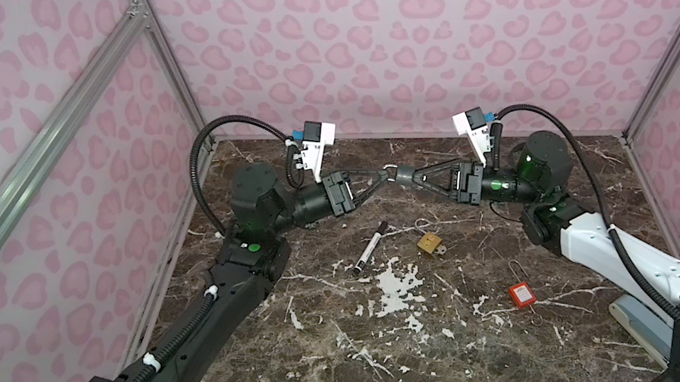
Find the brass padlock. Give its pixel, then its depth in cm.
(430, 242), 100.1 cm
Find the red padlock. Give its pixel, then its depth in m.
(522, 294), 0.918 m
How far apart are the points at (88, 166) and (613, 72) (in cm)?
117.8
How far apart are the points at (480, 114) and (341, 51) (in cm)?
50.8
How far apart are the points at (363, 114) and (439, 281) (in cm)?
50.0
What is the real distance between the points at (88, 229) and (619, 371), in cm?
102.0
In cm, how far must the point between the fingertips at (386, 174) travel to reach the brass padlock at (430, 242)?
35.9
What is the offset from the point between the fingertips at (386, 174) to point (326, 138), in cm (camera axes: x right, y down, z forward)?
-8.7, -5.5, -3.2
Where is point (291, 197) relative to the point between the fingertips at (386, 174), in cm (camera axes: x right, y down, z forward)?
-13.5, 3.2, -5.1
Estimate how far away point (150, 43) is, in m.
0.997
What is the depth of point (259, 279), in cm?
56.6
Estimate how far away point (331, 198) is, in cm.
62.2
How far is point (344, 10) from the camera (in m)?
0.989
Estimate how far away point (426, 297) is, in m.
0.932
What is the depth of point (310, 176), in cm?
65.2
